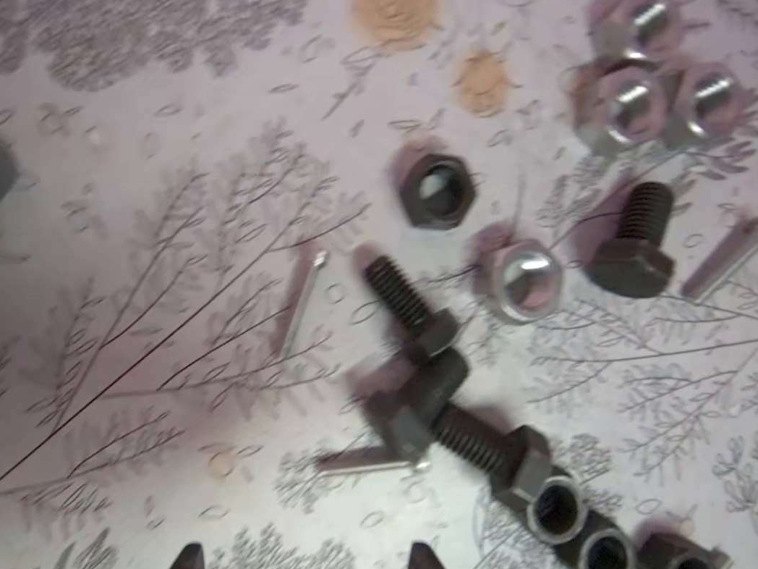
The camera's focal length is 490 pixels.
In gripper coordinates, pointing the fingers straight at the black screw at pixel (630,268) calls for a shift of 10 centimetres to the right and 2 centimetres up.
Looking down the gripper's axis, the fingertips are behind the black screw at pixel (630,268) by 8 centimetres.
